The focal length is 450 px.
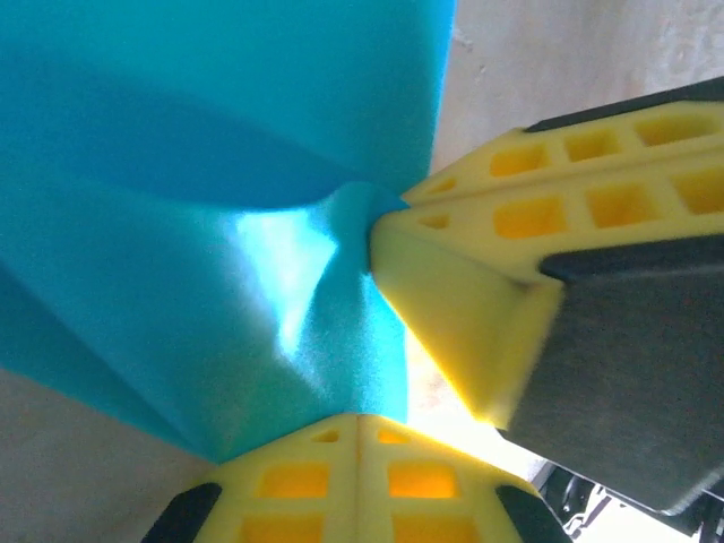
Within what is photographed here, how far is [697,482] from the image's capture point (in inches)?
2.72

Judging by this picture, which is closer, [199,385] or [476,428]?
[199,385]

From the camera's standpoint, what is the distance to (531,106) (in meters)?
0.122

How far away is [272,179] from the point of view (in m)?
0.067

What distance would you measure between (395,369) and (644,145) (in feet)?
0.216

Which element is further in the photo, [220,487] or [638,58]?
[638,58]

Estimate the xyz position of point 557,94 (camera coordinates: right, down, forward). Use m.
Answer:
(0.060, -0.054, 0.132)

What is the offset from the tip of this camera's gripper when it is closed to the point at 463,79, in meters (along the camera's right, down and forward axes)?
(0.023, -0.077, 0.002)

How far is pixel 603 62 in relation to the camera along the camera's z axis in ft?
0.493

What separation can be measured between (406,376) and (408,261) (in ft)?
0.147

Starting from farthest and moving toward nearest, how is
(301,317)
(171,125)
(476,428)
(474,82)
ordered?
(476,428) → (474,82) → (301,317) → (171,125)

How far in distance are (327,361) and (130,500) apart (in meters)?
0.039

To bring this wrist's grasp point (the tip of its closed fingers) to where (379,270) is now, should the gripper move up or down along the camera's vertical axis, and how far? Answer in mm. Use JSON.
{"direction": "up", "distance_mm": 35}

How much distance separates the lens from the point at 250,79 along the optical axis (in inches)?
2.39

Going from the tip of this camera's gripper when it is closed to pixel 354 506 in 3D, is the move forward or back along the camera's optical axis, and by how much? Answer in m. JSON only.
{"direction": "back", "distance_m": 0.034}

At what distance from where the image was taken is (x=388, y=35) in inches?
2.99

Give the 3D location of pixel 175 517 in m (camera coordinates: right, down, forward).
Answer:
(-0.023, 0.031, 0.056)

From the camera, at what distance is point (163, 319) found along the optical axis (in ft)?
0.198

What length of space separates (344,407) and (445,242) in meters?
0.045

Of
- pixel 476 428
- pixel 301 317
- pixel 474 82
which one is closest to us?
pixel 301 317

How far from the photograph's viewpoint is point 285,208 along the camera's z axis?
7.0 centimetres

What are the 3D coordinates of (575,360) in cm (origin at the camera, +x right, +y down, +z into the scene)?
(3.0, 1.2, 6.0)

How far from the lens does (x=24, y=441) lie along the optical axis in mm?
53

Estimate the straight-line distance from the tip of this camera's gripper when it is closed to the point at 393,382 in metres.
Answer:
0.017

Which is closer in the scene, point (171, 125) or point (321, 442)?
point (171, 125)

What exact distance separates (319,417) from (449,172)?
55 millimetres

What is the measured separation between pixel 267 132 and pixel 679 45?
24.3 cm
